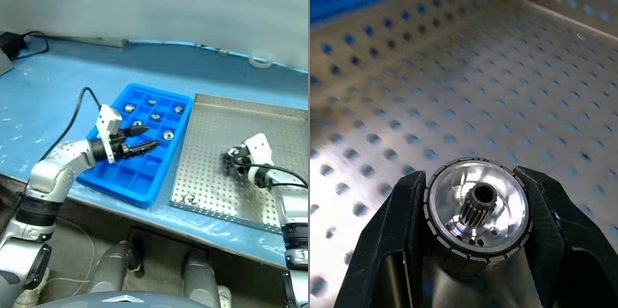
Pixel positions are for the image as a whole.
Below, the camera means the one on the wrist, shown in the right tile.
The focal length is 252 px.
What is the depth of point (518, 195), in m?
0.087
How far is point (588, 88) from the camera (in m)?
0.171
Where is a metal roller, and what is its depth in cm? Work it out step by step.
Pixel: (476, 215)
Edge pixels: (459, 159), (496, 264)
Span in the image = sqrt((496 - 459)^2 + (264 - 159)^2) = 111 px
Actual span: about 4.0 cm
Distance from the camera = focal length * actual span / span in the image = 252 * 4.0 / 111 = 9.1 cm
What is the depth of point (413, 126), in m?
0.143
